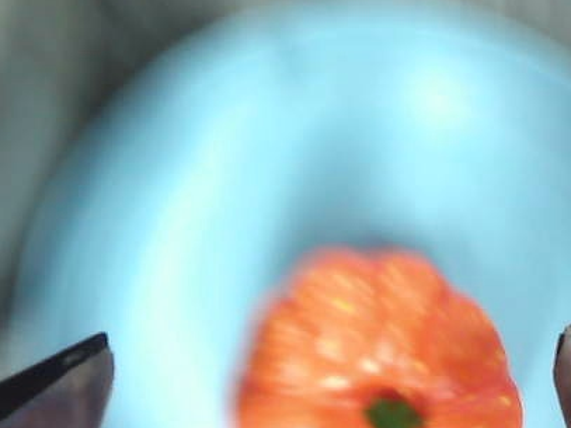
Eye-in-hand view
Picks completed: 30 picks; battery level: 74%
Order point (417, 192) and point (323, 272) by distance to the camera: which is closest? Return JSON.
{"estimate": "point (323, 272)"}
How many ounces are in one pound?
16 ounces
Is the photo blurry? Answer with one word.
Yes
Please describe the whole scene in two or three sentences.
A shiny orange-red object shaped like a small pumpkin, with a green spot at its top, sits in a round light blue dish. Dark gripper tips show at the left and right edges. The picture is blurred, and the surface behind the dish looks greyish.
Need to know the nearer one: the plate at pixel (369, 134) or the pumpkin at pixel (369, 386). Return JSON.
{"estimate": "pumpkin"}
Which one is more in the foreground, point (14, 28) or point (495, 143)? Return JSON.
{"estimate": "point (14, 28)"}
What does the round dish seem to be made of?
Probably smooth plastic
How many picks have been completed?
30 picks
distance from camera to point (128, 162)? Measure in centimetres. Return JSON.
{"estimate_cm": 20.2}
